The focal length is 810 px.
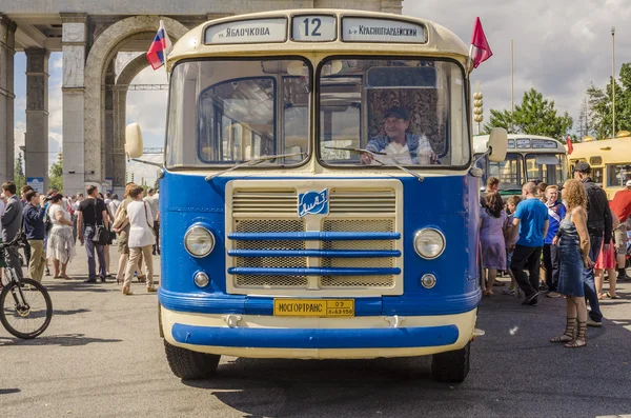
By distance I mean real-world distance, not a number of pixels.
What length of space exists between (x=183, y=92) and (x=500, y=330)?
5300 millimetres

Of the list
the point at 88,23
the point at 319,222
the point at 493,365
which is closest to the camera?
the point at 319,222

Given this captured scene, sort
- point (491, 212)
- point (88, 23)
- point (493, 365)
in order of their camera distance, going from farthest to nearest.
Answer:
point (88, 23), point (491, 212), point (493, 365)

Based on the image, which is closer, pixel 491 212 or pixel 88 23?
pixel 491 212

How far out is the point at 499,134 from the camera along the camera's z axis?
6.49 m

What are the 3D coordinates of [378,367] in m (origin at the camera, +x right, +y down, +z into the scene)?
(0.58, 1.47, 7.50)

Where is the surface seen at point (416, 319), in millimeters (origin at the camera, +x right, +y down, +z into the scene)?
(718, 781, 5734)

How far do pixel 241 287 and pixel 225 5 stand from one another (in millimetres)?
34966

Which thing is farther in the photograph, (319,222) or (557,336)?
(557,336)

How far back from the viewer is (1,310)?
29.5ft

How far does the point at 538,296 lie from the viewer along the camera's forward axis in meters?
12.9

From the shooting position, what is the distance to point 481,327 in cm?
981

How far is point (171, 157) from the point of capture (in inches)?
241

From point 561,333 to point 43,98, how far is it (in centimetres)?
4342

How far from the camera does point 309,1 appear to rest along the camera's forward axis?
4003cm

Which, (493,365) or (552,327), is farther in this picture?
(552,327)

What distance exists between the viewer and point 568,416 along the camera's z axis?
5852mm

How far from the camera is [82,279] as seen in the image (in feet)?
52.7

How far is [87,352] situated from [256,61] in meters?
4.00

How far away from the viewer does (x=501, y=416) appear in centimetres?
583

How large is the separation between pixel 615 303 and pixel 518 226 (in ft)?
6.12

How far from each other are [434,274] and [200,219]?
5.69 feet

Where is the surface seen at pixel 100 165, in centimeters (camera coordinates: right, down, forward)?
(-1066, -214, 4016)
